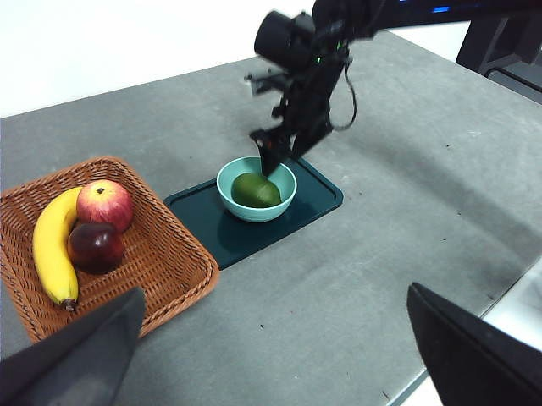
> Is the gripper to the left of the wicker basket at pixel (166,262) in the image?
nope
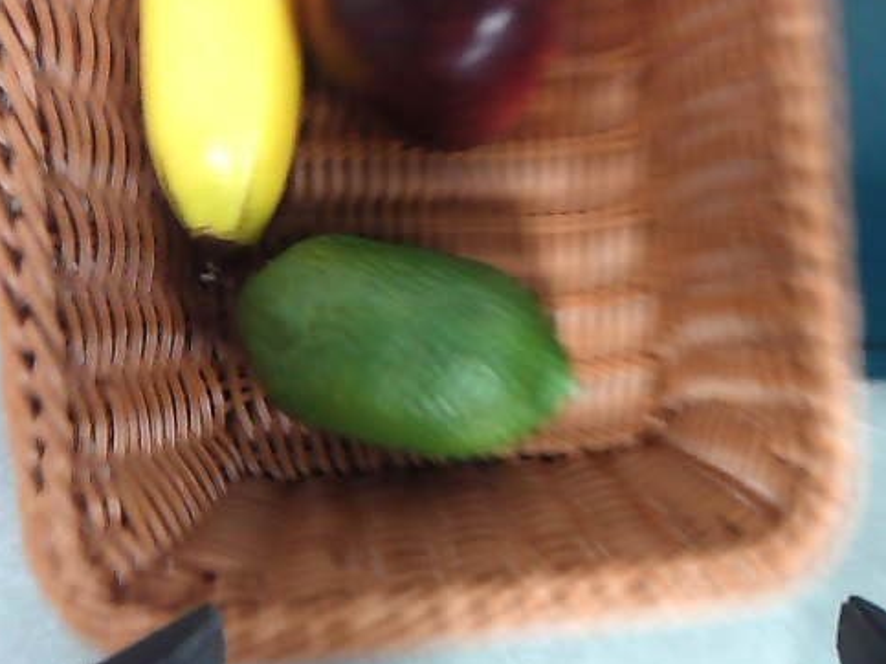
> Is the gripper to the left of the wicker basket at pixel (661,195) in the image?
yep
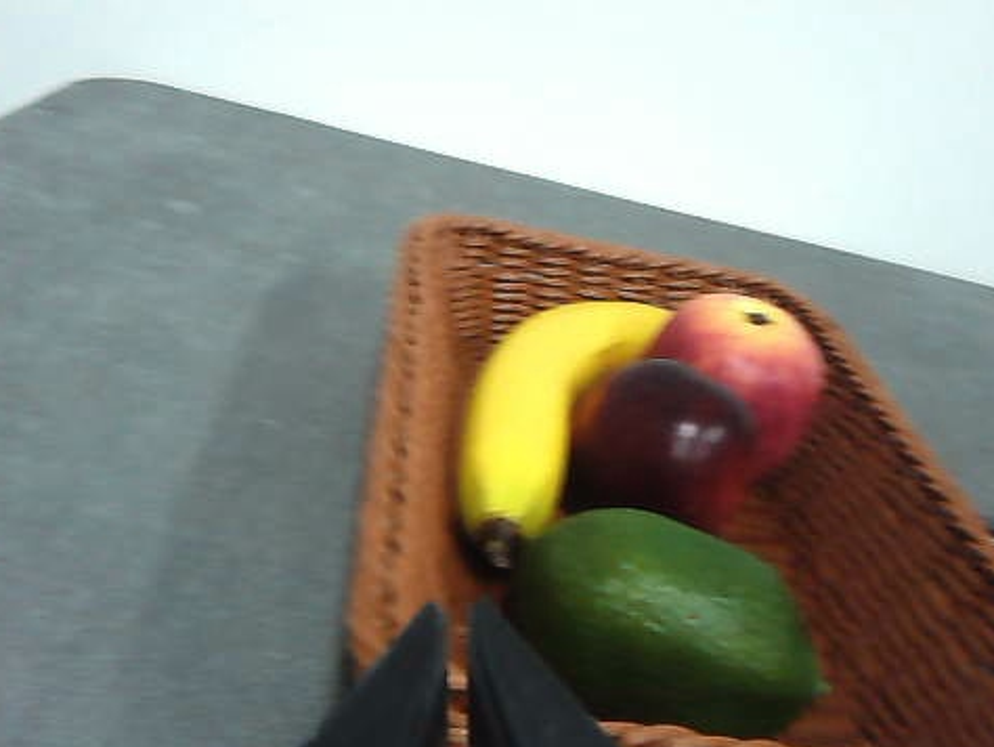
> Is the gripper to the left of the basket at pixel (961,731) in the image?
yep
